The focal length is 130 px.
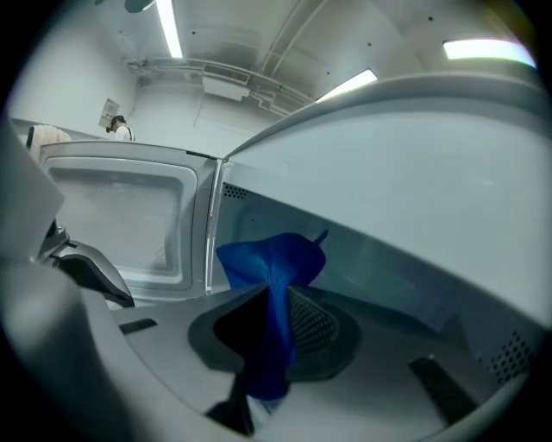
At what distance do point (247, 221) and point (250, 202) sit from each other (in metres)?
0.038

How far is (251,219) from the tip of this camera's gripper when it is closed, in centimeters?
13.3

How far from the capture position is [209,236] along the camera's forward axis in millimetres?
180

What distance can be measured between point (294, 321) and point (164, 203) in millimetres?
210

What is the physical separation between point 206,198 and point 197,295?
0.181m

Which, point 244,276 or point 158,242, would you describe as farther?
point 158,242

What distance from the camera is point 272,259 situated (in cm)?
11.7

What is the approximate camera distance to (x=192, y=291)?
0.637 ft

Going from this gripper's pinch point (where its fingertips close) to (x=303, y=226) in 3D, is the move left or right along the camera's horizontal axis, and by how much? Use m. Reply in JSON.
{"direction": "right", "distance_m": 0.065}

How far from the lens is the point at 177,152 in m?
0.127

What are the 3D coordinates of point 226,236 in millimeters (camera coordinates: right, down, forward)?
(-79, 24, 190)

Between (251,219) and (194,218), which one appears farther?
(251,219)

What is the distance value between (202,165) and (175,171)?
35 millimetres

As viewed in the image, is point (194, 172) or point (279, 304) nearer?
point (279, 304)

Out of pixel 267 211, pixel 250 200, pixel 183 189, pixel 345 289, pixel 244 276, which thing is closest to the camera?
pixel 244 276

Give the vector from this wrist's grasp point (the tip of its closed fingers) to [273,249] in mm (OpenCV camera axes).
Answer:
(3, -26, 18)

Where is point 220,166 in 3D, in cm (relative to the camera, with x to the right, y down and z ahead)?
(-7.8, -7.4, 16.0)

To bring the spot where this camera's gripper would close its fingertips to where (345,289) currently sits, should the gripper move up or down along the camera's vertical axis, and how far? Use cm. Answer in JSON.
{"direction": "down", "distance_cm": 11.6}

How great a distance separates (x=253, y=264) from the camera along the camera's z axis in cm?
11.8

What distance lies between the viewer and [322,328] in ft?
0.198

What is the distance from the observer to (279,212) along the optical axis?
0.797 feet

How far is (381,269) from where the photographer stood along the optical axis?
0.232m

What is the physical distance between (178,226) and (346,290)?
36.9 cm

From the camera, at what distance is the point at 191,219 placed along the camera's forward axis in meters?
0.163

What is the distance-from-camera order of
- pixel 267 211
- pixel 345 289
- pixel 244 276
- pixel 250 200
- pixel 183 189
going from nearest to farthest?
pixel 244 276
pixel 183 189
pixel 250 200
pixel 267 211
pixel 345 289

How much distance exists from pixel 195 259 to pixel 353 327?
0.215 meters

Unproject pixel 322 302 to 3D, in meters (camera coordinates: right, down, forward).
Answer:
(0.028, 0.052, 0.073)
